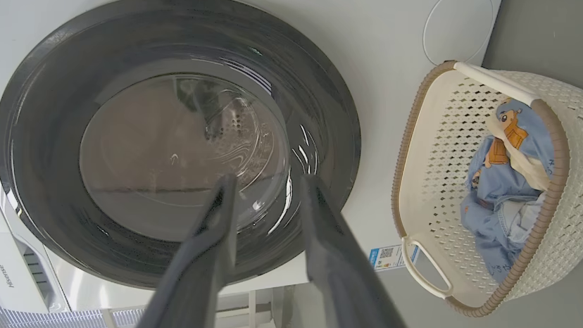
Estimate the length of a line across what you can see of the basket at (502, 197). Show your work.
Actual size ≈ 28.9 cm
Endpoints: (460, 312), (547, 78)
Size in pixels = √((547 - 460)² + (312 - 78)²) = 250 px
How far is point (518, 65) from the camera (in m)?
0.458
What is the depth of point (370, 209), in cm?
58.6
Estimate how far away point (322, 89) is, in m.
0.421
